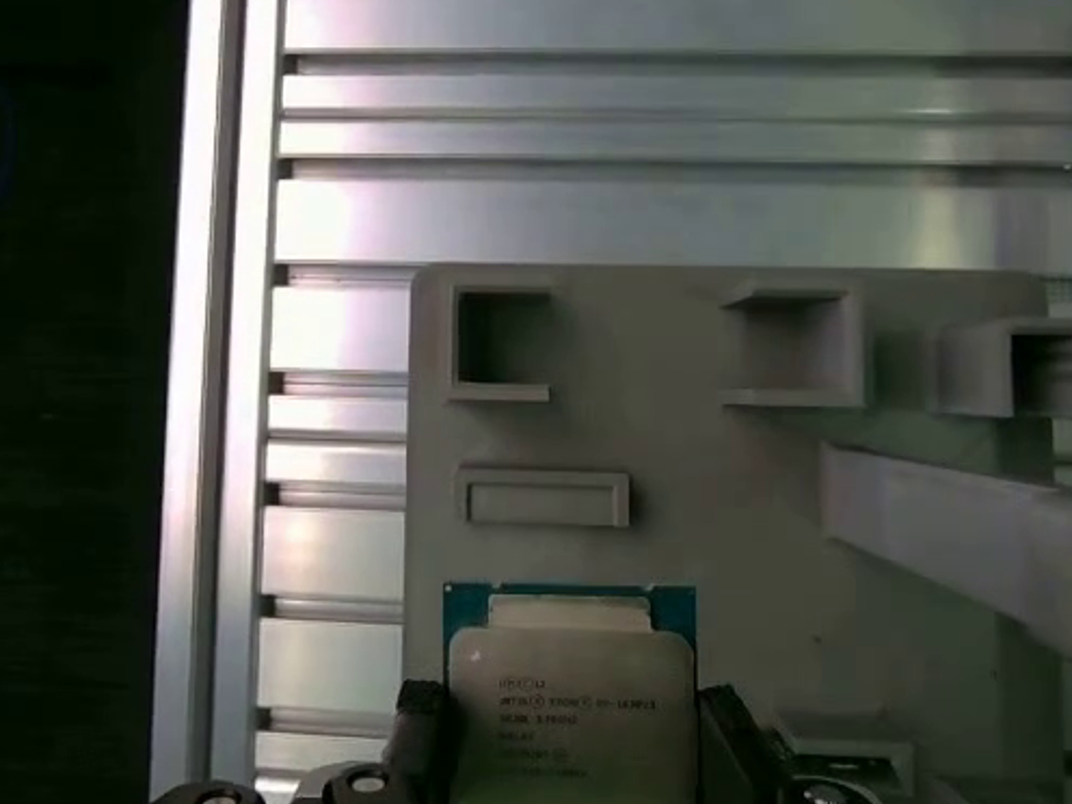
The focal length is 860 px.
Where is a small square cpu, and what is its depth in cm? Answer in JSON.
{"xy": [571, 709], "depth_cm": 12.7}
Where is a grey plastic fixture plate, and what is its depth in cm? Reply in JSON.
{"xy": [701, 476], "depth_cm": 29.0}
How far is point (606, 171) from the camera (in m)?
0.307
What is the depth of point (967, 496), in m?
0.200
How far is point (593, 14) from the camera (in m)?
0.310
